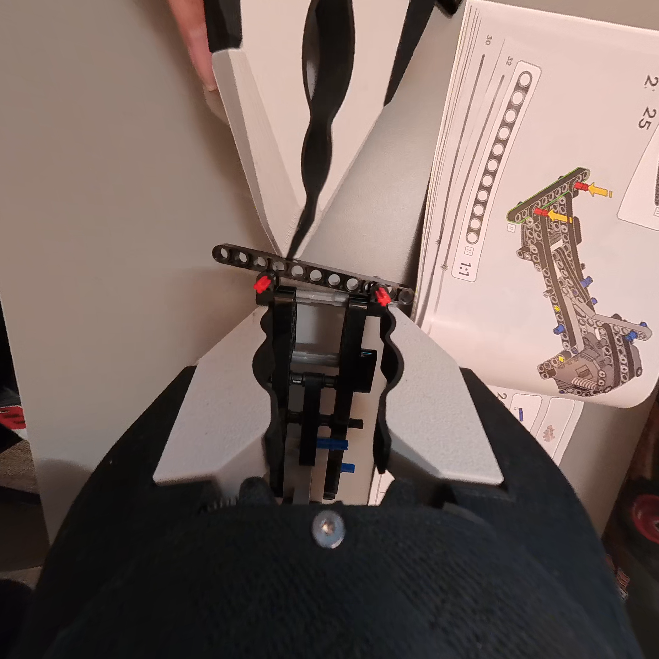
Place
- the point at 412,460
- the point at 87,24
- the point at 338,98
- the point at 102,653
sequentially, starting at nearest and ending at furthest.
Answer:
the point at 102,653, the point at 412,460, the point at 338,98, the point at 87,24

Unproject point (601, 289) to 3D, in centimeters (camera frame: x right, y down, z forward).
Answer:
(15.0, -2.3, 16.0)

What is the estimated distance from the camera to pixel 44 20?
0.461ft

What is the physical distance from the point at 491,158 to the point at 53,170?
24.1cm

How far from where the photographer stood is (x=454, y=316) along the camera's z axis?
15.6 centimetres

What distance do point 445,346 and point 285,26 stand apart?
0.470ft

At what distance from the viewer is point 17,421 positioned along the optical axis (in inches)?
10.77

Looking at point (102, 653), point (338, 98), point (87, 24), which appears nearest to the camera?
point (102, 653)

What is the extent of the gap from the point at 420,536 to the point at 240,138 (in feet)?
0.376

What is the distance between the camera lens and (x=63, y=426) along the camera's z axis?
19.6 cm

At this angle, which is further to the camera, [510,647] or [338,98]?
[338,98]

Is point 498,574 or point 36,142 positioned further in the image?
point 36,142

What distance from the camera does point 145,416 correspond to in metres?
0.075

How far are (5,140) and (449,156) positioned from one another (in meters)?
0.240

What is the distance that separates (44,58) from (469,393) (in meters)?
0.250

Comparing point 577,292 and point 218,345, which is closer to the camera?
point 218,345

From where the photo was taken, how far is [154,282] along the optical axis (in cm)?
17.3

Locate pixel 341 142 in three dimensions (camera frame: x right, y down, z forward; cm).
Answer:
(0.4, -6.8, 10.4)

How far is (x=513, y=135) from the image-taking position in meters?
0.154

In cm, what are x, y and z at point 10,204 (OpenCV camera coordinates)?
(-18.1, -7.1, 16.1)

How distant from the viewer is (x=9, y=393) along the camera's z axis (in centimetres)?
24.4

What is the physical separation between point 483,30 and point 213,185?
6.24 inches

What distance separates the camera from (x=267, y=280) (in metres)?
0.118
